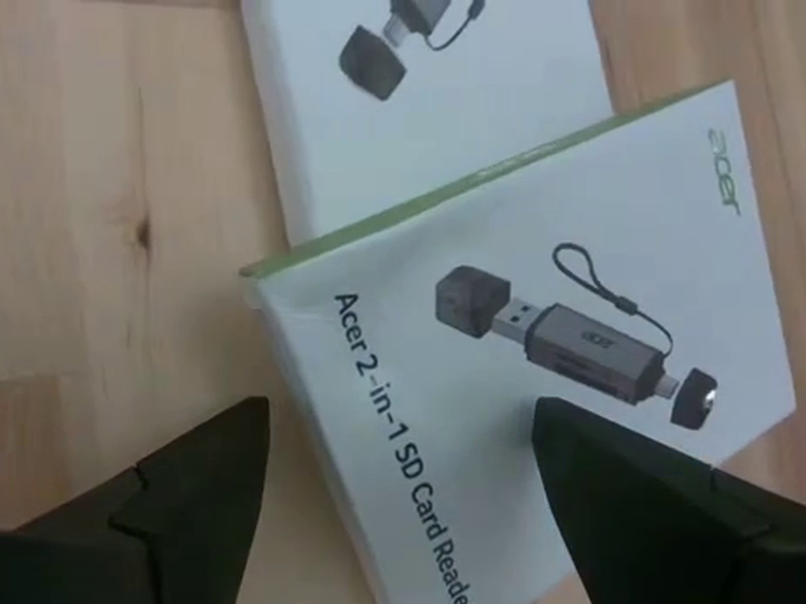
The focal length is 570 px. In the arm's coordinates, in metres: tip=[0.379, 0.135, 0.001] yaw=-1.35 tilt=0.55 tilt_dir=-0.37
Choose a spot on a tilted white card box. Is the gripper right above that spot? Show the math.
Tilted white card box: at (559, 369)
Going straight down, the gripper lands at: (404, 416)
Offset right in the picture: about 0.028 m
Offset up in the picture: about 0.009 m
Picture right, in the arm's axes = (cos(yaw), sin(yaw)) = (cos(-1.35), sin(-1.35)) = (0.219, -0.976)
Picture up, in the arm's axes = (-sin(yaw), cos(yaw)) = (0.976, 0.219)
Move = offset right * picture right + offset up * picture up = 0.028 * (0.219, -0.976) + 0.009 * (0.976, 0.219) = (0.015, -0.025) m
Goal = tip + move = (0.379, 0.135) + (0.015, -0.025) = (0.394, 0.110) m
Length of the move = sqrt(0.015^2 + (-0.025)^2) = 0.029 m
Lined up (within 0.02 m)? 0.029 >= 0.02, so no
